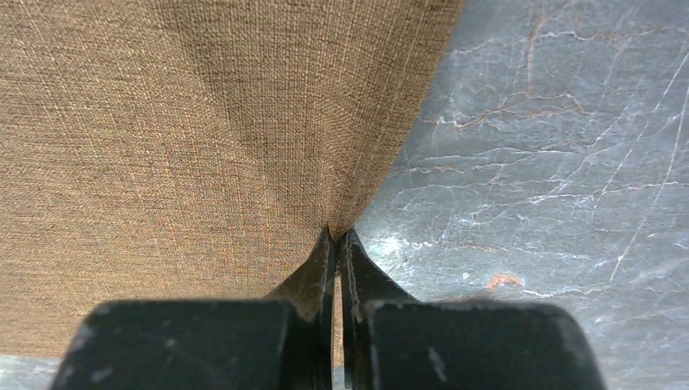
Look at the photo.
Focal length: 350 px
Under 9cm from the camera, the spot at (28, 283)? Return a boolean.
False
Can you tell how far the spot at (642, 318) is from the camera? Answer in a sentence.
The camera is 20.5cm from the spot at (642, 318).
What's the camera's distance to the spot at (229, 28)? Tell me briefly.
Around 9.5cm.
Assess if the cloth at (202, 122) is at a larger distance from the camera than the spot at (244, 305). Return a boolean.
True
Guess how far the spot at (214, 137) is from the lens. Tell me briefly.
Somewhere near 11.7cm.
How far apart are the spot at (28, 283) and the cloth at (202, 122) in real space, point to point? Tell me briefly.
About 13.5cm.
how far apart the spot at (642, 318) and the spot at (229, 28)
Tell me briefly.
Close to 26.3cm.
